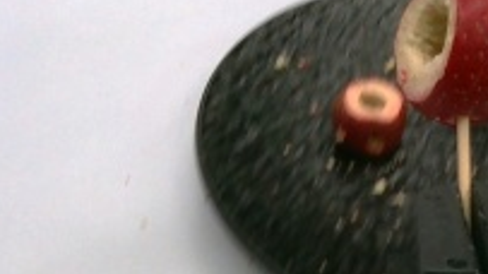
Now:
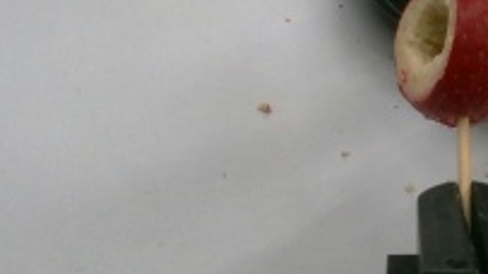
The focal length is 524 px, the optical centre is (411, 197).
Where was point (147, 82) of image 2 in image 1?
out of view
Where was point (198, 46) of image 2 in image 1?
[36, 268]
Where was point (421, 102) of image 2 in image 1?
on the gripper
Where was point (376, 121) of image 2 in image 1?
out of view
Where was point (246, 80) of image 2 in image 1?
out of view
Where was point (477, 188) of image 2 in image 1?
on the gripper
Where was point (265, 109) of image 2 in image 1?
out of view
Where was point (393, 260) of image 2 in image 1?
on the gripper
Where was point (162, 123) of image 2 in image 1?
out of view
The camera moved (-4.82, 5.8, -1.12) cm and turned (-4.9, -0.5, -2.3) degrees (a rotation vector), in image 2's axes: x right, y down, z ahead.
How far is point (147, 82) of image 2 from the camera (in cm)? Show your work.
In image 1: out of view, so can't triangulate
Depth by eye ≈ 17.4 cm
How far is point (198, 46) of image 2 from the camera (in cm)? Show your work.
In image 1: (36, 268)
Lens distortion: small
Without the rotation = (36, 268) rotated by (4.9, 0.5, 2.3) degrees = (44, 208)
Parallax in y = 208 - 46 = 162 px
Pixels from centre = 208 - 197 = 11 px
Depth = (focal length * move down - pixels from centre * move ahead) / parallax = (524 * 5.8 - 11 * (-1.12)) / 162 = (3039.2 - (-12.32)) / 162 = 3051.52 / 162 = 18.8 cm
